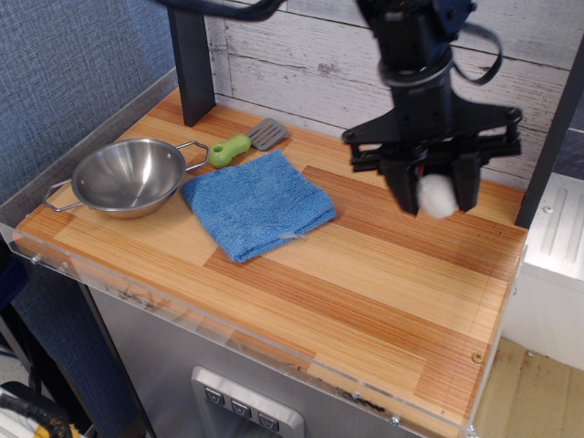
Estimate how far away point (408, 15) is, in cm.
26.6
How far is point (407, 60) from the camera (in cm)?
28.6
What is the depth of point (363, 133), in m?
0.340
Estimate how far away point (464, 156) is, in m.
0.326
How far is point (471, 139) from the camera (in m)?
0.324
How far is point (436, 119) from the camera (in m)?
0.311
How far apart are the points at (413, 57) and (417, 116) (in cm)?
3.9
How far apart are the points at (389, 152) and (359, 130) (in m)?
0.023
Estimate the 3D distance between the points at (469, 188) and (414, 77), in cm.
9.1
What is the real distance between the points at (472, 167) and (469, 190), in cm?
2.0
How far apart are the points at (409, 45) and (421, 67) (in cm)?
1.4
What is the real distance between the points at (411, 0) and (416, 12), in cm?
1.2
